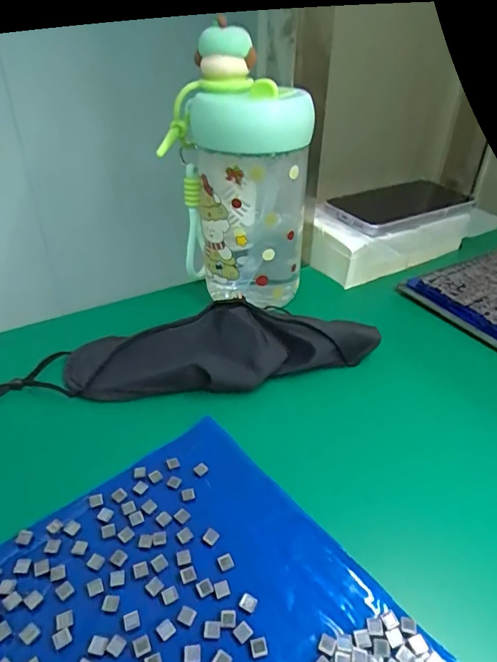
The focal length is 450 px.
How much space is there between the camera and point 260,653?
176 millimetres

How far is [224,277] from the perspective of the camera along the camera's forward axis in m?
0.361

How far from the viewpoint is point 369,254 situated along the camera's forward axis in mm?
402

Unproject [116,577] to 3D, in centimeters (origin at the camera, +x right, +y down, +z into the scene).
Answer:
(-5.8, 10.9, 19.9)

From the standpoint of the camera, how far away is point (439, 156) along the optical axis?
50.3 centimetres

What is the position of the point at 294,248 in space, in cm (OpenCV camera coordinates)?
(3.8, -6.8, 37.5)

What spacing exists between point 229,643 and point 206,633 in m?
0.010

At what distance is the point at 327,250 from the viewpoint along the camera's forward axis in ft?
1.377

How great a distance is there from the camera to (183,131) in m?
0.324

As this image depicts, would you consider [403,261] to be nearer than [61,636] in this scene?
No

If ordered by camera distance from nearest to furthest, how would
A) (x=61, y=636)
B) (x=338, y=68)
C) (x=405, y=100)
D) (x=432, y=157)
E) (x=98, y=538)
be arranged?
(x=61, y=636) → (x=98, y=538) → (x=338, y=68) → (x=405, y=100) → (x=432, y=157)

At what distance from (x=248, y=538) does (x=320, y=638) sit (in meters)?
0.051

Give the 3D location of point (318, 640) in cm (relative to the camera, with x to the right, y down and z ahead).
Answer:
(2.8, 12.4, 18.0)

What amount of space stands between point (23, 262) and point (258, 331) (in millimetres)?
459

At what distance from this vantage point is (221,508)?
0.229 meters

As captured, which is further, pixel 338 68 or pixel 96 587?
pixel 338 68

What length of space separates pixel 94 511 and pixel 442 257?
1.358 ft

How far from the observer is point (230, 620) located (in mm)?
187

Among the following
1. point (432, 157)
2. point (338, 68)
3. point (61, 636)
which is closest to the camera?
point (61, 636)

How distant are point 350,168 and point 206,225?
0.596 feet

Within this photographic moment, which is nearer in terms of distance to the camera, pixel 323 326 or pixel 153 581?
pixel 153 581

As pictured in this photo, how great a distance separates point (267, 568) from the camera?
20.5 cm

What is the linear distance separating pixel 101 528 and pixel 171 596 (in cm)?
4.9
